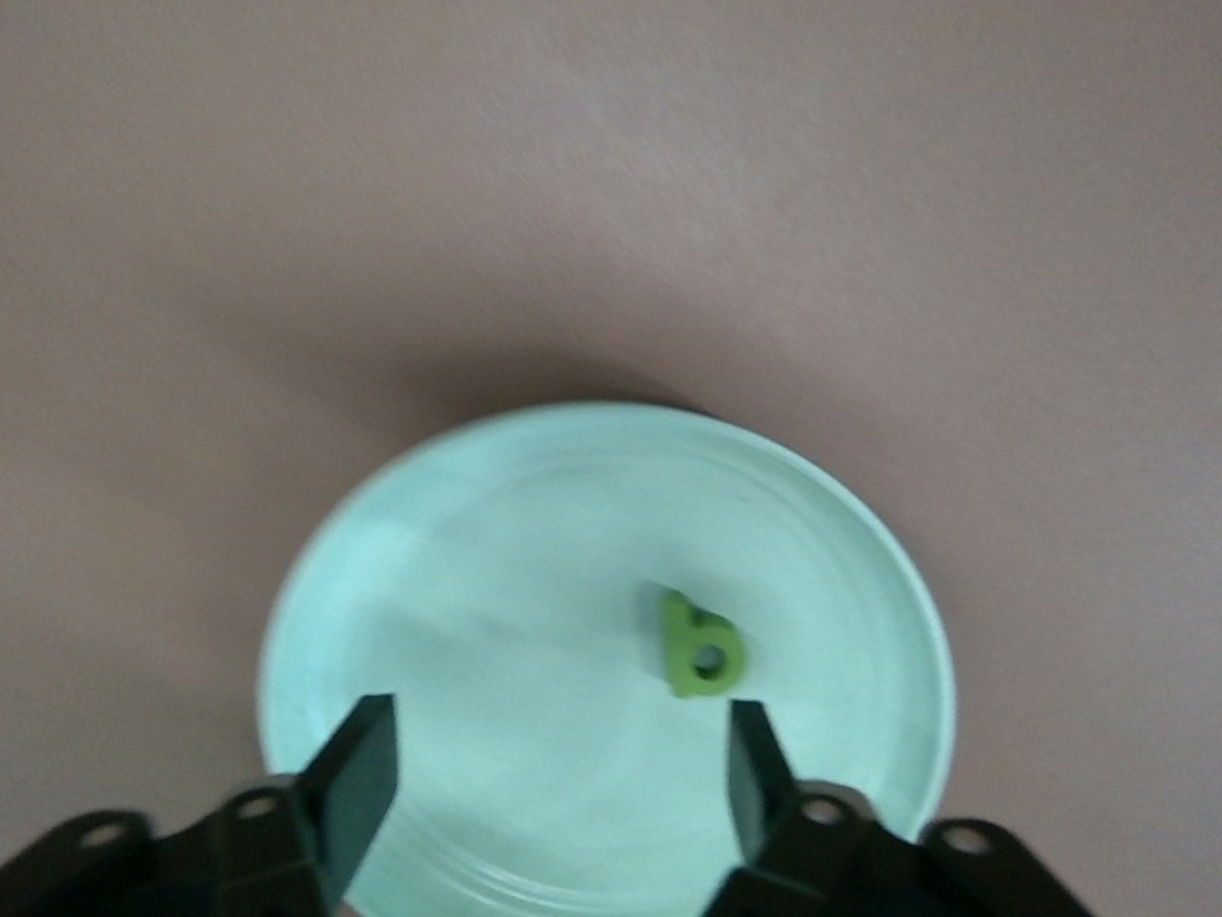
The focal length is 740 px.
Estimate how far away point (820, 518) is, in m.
0.207
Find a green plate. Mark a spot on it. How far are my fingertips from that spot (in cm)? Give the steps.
Where the fingertips would meet: at (567, 730), depth ≈ 16.4 cm
Green plate: at (485, 583), depth ≈ 22.3 cm
Forward = object depth - fingertip depth = 22.3 - 16.4 = 5.9 cm
Right of the fingertips ≈ -2.8 cm
Down from the fingertips ≈ -2.3 cm
Distance = √(forward² + right² + down²) = √(5.9² + (-2.8)² + (-2.3)²) = 6.9 cm
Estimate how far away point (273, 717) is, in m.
0.210
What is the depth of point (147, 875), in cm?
10.3
